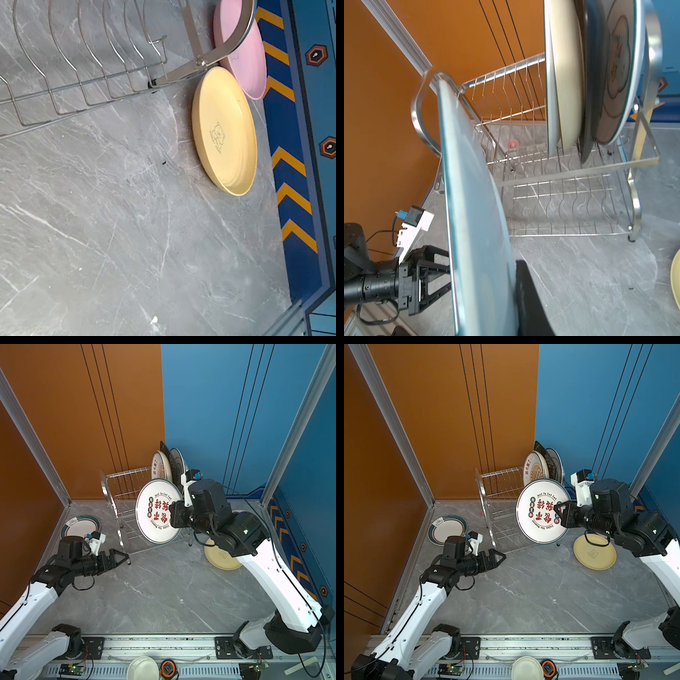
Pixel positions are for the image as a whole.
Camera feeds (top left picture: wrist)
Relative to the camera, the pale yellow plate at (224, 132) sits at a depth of 58.2 cm.
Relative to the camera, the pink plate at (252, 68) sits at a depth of 72.4 cm.
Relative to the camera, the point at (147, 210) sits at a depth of 39.4 cm.
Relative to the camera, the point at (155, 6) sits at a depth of 47.8 cm.
